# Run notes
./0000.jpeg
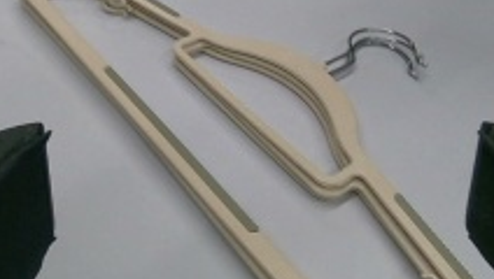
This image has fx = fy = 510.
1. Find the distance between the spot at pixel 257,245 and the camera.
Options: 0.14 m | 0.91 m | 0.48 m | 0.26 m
0.26 m
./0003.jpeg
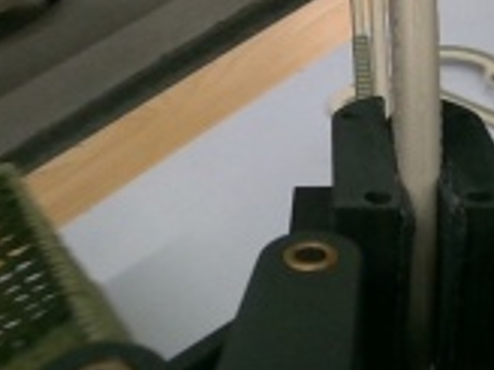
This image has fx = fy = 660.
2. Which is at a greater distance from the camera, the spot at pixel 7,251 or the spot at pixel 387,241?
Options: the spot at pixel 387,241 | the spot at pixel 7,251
the spot at pixel 7,251
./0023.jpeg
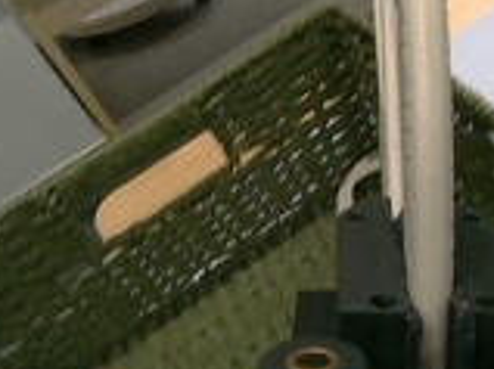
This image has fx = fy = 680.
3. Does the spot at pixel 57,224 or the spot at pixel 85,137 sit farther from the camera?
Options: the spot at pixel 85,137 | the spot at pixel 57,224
the spot at pixel 85,137
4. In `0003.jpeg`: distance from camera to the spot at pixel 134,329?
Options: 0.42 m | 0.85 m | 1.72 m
0.42 m
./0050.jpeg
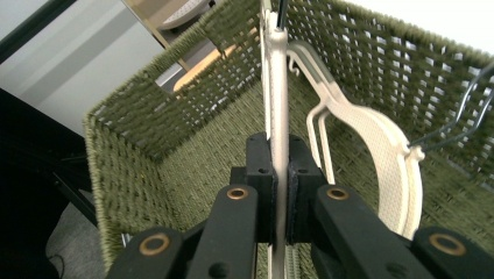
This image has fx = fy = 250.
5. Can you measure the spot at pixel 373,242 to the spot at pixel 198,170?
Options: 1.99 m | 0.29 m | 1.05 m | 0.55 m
0.29 m
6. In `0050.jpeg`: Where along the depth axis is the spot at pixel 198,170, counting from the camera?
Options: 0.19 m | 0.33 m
0.33 m
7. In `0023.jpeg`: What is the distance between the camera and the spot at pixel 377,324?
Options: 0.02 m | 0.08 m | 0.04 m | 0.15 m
0.08 m
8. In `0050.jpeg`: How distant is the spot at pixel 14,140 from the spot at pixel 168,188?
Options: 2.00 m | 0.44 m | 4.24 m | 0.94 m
0.94 m
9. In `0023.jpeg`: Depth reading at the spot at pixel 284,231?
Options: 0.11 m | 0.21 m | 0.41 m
0.41 m
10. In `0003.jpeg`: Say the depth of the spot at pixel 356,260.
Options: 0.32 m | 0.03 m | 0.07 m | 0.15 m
0.07 m
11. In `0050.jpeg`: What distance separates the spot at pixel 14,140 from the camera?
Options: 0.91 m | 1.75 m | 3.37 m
0.91 m
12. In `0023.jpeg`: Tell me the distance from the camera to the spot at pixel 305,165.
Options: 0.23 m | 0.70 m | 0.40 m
0.40 m
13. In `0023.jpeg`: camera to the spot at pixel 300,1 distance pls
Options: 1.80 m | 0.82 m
1.80 m
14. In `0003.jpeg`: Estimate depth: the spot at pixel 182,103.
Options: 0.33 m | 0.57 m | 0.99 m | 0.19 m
0.57 m
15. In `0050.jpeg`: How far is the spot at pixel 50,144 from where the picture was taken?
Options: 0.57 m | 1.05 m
1.05 m
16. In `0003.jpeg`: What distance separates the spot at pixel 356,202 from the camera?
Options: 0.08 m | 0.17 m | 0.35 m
0.08 m
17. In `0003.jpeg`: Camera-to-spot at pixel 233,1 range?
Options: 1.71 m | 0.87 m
1.71 m
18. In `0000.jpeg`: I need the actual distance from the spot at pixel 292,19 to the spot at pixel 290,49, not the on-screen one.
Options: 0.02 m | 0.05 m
0.05 m
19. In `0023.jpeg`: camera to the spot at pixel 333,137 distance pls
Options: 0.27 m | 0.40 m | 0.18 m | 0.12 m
0.40 m
